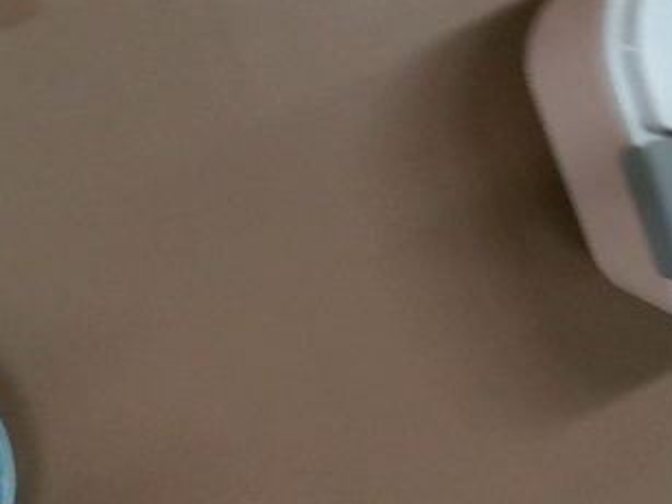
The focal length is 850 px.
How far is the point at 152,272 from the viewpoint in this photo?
0.47 m

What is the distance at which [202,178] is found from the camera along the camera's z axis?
1.544 feet

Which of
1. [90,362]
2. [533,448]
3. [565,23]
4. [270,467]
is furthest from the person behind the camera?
[533,448]

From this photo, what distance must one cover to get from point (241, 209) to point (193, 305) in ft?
0.20

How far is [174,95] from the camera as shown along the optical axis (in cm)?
46.1

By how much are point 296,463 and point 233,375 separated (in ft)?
0.22

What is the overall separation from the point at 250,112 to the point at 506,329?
204 mm

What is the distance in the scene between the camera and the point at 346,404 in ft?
1.67

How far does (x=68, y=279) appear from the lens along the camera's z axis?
1.514 ft

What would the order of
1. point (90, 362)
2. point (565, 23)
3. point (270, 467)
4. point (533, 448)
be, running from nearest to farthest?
point (565, 23), point (90, 362), point (270, 467), point (533, 448)

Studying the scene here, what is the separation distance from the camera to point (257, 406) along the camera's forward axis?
1.628 ft

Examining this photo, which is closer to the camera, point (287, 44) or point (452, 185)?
point (287, 44)

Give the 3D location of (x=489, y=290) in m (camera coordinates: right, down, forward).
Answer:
(0.093, 0.024, 0.520)

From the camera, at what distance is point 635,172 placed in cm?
36.6

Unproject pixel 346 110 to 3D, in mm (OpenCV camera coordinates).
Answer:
(6, -79, 484)

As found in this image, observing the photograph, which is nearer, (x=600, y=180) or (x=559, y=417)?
(x=600, y=180)

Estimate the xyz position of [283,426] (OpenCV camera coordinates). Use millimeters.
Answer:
(-32, 104, 502)

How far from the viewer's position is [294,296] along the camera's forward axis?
49.2cm

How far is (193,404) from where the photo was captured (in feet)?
1.60

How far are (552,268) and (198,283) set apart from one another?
21.7 cm

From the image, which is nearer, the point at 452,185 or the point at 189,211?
the point at 189,211

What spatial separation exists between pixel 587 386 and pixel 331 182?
8.44 inches

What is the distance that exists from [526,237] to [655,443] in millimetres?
173
